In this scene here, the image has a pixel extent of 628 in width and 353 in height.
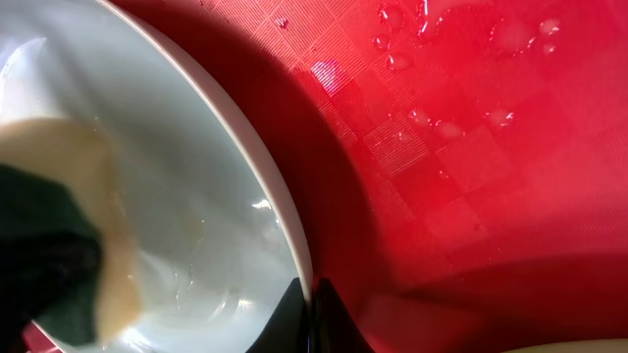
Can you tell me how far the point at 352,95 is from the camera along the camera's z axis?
78 mm

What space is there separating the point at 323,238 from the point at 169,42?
0.072 metres

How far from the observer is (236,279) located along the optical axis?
116 millimetres

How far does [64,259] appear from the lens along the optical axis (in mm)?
121

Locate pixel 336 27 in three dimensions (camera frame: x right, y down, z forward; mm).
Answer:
(6, -34, 73)

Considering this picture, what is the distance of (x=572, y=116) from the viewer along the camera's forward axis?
63 millimetres

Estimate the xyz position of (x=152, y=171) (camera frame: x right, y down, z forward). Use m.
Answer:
(-0.056, -0.001, 0.111)

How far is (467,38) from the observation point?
65 millimetres

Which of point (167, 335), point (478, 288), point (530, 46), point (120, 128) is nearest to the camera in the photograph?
point (530, 46)

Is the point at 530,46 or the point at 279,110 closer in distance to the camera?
the point at 530,46

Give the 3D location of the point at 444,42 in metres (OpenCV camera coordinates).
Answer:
(0.028, -0.028, 0.066)

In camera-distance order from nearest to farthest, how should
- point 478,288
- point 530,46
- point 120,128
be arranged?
point 530,46
point 478,288
point 120,128

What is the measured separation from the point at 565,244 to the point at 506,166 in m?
0.023

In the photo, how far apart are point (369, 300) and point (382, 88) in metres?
0.065

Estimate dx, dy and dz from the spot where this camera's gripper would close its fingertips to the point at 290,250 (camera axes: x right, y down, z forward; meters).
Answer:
(-0.006, -0.011, 0.005)

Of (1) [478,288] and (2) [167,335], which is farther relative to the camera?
(2) [167,335]

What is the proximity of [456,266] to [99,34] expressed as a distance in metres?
0.124

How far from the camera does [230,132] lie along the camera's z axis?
0.290 ft

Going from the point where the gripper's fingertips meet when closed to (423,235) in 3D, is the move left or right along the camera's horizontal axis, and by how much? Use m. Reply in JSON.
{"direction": "right", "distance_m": 0.030}

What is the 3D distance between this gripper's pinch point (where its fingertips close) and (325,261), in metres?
0.011

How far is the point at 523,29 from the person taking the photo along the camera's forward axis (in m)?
0.061

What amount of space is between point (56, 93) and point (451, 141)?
135mm

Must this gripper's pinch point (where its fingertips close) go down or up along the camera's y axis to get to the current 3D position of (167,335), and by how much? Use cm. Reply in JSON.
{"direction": "down", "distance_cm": 4.0}

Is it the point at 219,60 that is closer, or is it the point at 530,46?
the point at 530,46

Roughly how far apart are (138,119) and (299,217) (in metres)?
0.062

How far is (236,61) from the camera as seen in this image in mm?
86

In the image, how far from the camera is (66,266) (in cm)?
12.3
